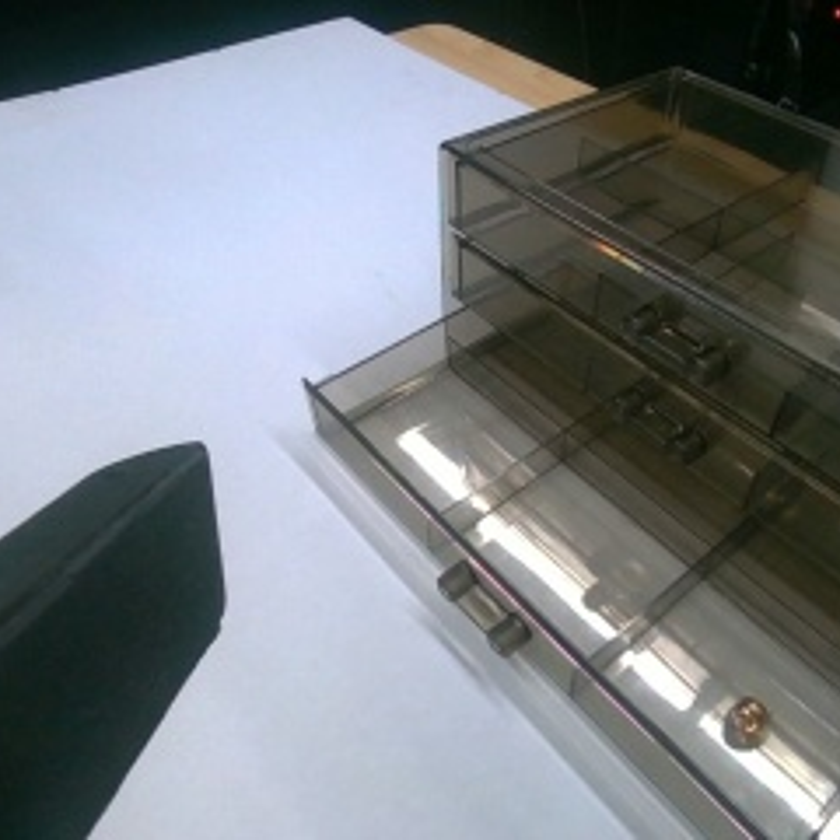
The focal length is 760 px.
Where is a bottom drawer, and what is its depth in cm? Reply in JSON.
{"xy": [642, 561], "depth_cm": 27.1}
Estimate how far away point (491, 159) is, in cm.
26.9
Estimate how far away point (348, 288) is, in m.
0.387
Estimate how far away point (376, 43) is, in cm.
63.0
